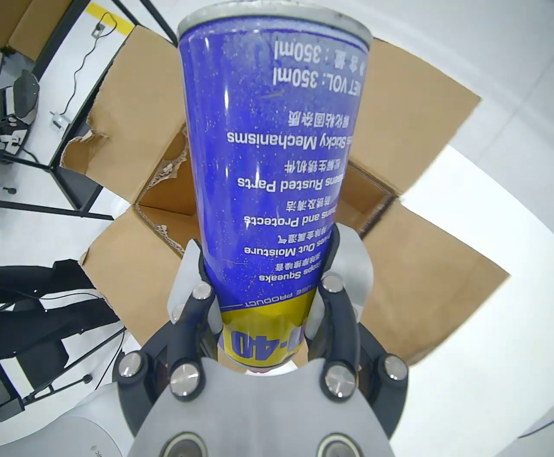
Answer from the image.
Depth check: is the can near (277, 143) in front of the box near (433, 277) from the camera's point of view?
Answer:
yes
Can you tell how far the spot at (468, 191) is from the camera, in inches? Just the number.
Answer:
13.9
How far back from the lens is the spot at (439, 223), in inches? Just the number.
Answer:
14.3
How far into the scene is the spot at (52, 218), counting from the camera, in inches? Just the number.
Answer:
48.2
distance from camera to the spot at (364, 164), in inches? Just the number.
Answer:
9.3
